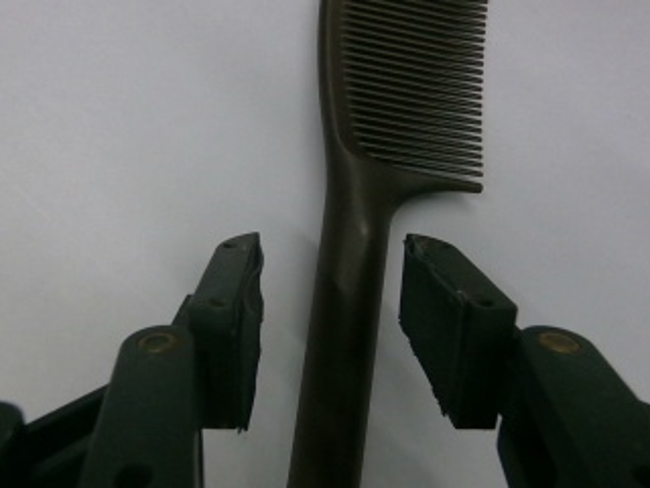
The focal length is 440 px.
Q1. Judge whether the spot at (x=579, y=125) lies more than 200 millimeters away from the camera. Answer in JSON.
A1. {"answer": false}

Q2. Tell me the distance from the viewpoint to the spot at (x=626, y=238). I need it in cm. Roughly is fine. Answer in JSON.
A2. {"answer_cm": 14}

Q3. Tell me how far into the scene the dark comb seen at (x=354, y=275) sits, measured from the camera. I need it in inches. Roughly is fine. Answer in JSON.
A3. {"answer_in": 5}

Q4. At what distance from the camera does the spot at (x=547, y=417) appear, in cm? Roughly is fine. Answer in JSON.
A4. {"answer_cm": 6}

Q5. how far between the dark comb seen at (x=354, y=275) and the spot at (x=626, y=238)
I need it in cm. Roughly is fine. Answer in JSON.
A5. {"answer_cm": 9}

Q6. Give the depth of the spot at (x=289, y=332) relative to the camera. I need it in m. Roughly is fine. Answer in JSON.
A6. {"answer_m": 0.13}

